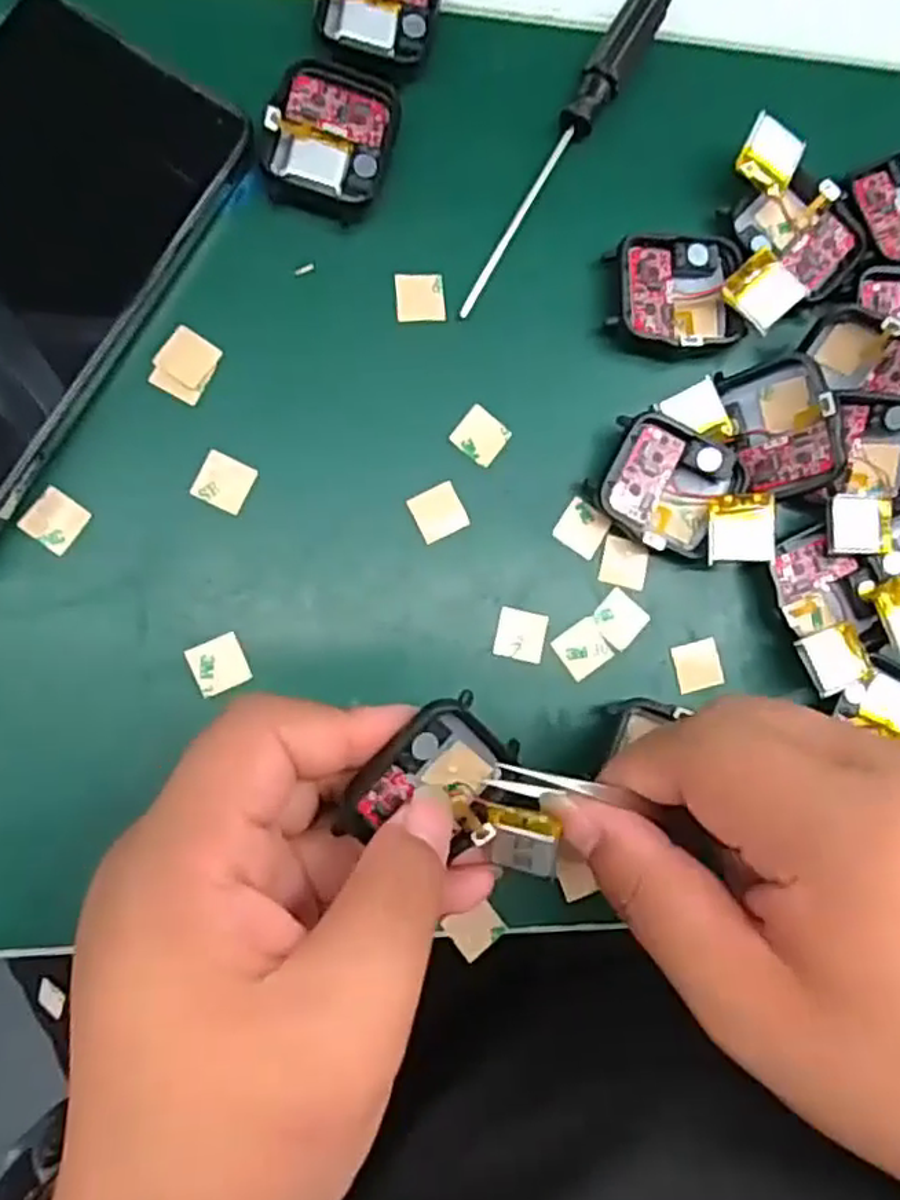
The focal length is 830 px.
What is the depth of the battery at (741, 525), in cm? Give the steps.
Endpoints: (746, 494), (746, 563)
Actual size: about 2.1 cm
Size in pixels = 563 - 494 = 69 px
Depth = focal length * actual size / size in pixels = 830 * 2.1 / 69 = 25.3 cm
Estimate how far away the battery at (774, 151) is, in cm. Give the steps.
Endpoints: (785, 126), (754, 187)
Actual size: about 2.2 cm
Size in pixels = sqrt((785 - 754)^2 + (187 - 126)^2) = 68 px
Depth = focal length * actual size / size in pixels = 830 * 2.2 / 68 = 26.9 cm
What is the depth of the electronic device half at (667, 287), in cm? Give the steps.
Endpoints: (606, 321), (743, 321)
Actual size: about 4.5 cm
Size in pixels = 743 - 606 = 137 px
Depth = focal length * actual size / size in pixels = 830 * 4.5 / 137 = 27.3 cm
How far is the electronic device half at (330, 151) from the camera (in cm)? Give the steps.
Endpoints: (347, 68), (302, 210)
Actual size: about 4.6 cm
Size in pixels = sqrt((347 - 302)^2 + (210 - 68)^2) = 149 px
Depth = focal length * actual size / size in pixels = 830 * 4.6 / 149 = 25.6 cm
